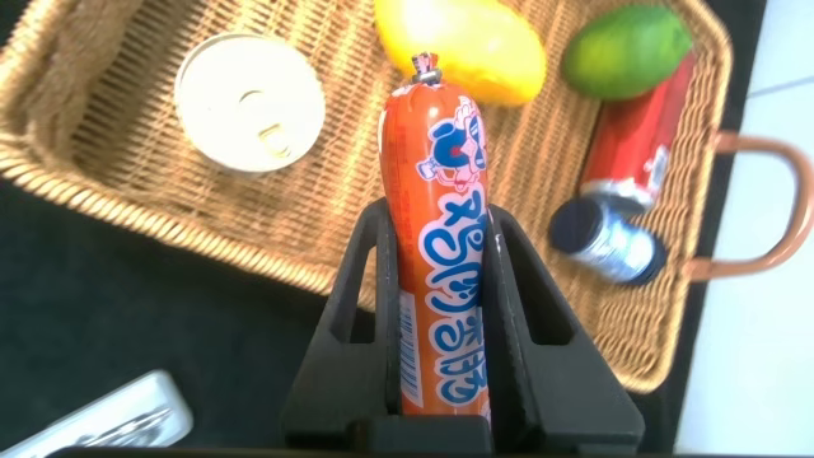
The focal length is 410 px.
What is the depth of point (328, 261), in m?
0.248
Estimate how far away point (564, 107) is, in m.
0.342
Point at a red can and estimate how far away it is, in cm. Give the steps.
Pixel: (637, 126)
Opposite edges: (599, 116), (672, 137)
Span in pixels = √((672 − 599)² + (137 − 116)²) = 76 px
True span ≈ 5.7 cm
Distance from the camera = focal length × true span ÷ span in pixels = 410 × 5.7 ÷ 76 = 30.8 cm
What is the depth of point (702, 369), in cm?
44.1
